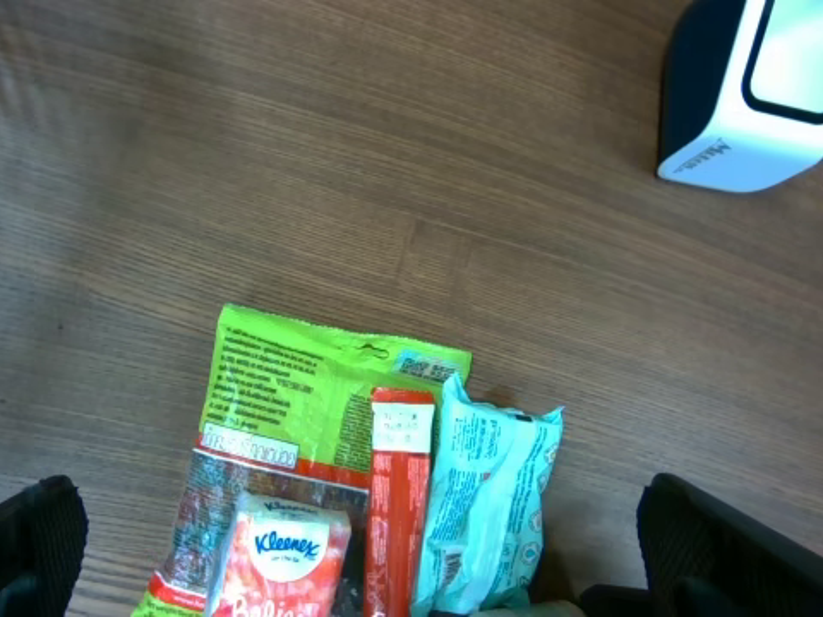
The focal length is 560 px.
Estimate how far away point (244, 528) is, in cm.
23.8
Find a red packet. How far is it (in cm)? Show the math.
Position in the image: (403, 408)
Edges: (371, 502), (426, 504)
Size in pixels = sqrt((426 - 371)^2 + (504 - 502)^2) = 55 px
True size ≈ 2.8 cm
Depth = focal length * true size / size in pixels = 560 * 2.8 / 55 = 28.5 cm
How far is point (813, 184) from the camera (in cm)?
40.2
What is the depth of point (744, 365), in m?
0.375
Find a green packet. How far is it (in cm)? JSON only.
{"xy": [297, 369], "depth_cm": 28.7}
